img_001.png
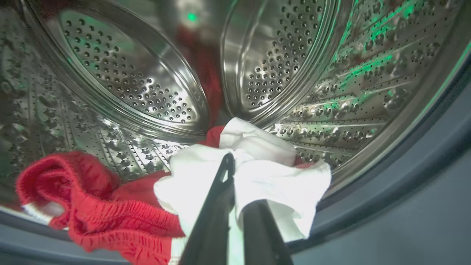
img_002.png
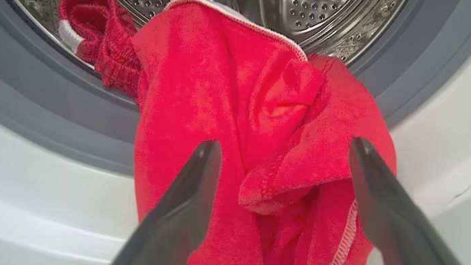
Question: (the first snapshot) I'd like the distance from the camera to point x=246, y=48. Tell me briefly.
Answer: 31 centimetres.

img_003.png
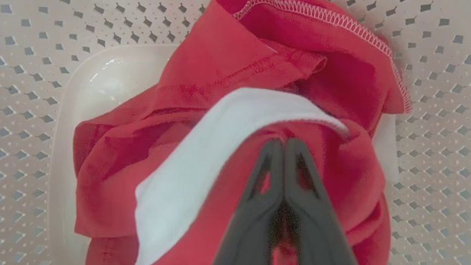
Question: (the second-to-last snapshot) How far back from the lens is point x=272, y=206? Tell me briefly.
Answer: About 16 centimetres from the camera.

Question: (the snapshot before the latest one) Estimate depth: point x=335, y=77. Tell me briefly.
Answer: About 19 centimetres.

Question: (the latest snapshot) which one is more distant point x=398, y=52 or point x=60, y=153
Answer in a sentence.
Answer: That's point x=60, y=153.

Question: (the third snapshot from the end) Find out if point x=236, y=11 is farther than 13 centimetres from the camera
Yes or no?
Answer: Yes

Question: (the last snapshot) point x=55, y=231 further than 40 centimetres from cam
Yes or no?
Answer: No

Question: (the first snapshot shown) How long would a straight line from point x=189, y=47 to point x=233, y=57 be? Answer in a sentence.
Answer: The distance is about 8 centimetres.

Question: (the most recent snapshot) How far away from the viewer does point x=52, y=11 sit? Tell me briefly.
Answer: Roughly 23 centimetres.

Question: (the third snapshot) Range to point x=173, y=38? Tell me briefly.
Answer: 26 centimetres.

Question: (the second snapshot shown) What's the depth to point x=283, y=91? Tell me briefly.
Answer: Around 19 centimetres.

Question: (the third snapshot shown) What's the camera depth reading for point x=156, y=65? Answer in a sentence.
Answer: The depth is 27 centimetres.

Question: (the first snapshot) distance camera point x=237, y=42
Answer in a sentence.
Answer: That's 31 centimetres.

